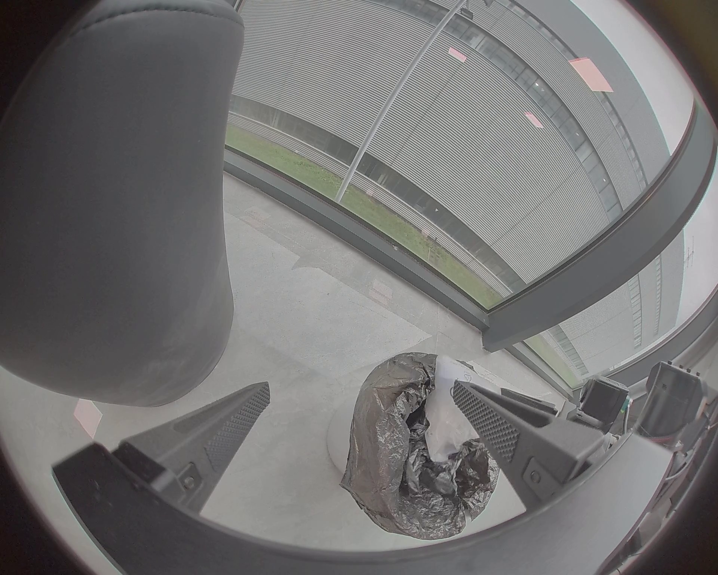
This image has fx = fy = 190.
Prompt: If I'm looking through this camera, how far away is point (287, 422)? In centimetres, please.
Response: 30.3 cm

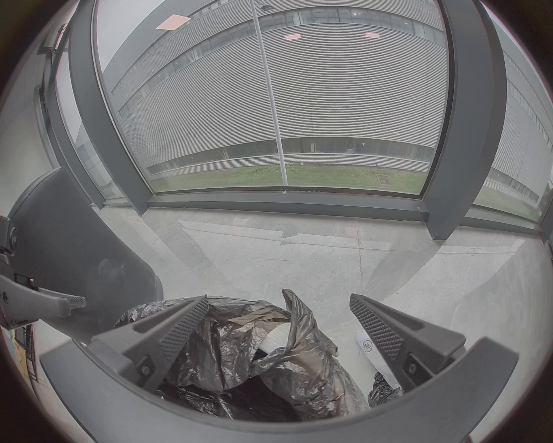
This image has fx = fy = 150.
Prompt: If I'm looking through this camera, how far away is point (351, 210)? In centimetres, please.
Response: 44.0 cm

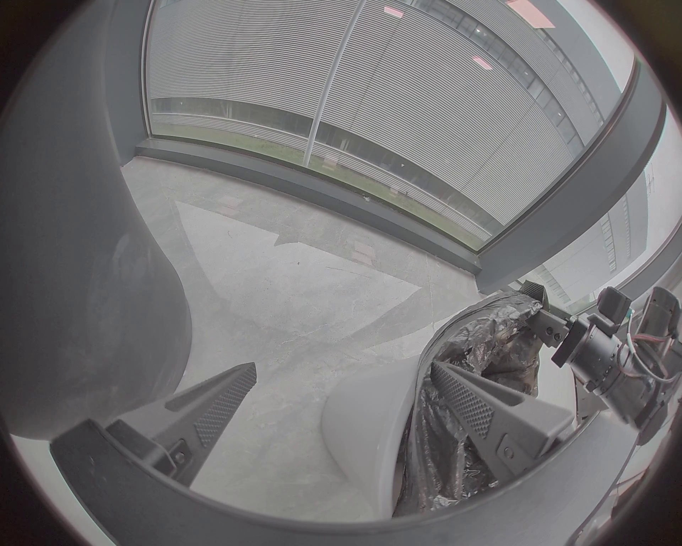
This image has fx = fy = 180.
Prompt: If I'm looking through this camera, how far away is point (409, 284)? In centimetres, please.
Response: 48.0 cm

